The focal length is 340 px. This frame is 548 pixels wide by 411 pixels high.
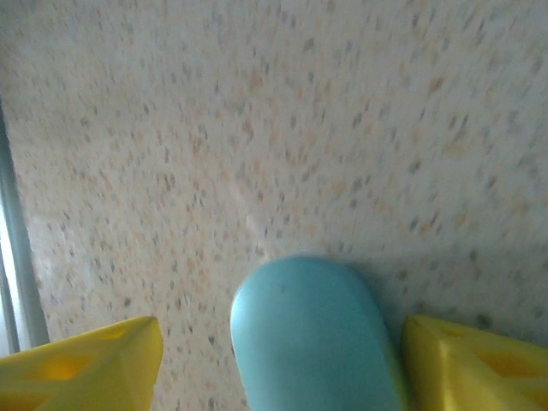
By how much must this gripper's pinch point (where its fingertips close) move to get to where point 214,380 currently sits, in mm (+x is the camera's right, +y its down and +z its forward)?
(-24, 30, 32)

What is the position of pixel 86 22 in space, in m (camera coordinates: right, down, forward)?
(-0.107, -0.105, 0.187)

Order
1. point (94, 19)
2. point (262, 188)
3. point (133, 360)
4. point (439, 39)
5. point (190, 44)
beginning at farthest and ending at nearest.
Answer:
point (94, 19) > point (190, 44) > point (262, 188) > point (439, 39) > point (133, 360)

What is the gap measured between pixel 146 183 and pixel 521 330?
144 mm

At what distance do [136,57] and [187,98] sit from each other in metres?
0.04

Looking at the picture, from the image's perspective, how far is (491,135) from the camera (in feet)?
0.30

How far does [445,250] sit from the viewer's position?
0.09m

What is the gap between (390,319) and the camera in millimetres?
99

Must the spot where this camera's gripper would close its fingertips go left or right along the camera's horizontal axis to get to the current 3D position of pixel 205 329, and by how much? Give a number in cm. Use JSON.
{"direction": "left", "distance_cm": 2.8}

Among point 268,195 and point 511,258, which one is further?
point 268,195

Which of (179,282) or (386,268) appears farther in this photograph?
(179,282)

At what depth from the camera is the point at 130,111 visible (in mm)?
162

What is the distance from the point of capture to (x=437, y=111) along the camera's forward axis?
0.10m

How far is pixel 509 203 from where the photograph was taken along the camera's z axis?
0.09 metres

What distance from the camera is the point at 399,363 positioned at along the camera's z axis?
9.3 centimetres

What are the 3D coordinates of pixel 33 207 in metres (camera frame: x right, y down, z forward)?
(-0.141, -0.001, 0.193)

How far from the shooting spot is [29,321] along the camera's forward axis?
0.18 m

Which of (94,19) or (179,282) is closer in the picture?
(179,282)

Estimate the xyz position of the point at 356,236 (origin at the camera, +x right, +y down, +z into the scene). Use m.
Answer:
(0.026, 0.009, 0.106)

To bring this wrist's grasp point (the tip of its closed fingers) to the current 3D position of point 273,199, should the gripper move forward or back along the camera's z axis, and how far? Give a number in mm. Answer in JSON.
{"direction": "forward", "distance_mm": 28}

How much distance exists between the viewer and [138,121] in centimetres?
15.9

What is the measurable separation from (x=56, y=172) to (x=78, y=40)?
76 millimetres

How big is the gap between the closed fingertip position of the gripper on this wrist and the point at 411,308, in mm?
39

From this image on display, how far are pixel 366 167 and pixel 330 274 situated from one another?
3.7 centimetres

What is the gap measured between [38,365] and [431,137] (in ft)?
0.37

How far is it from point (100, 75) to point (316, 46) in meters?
0.12

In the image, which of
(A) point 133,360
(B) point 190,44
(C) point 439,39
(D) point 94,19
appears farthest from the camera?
(D) point 94,19
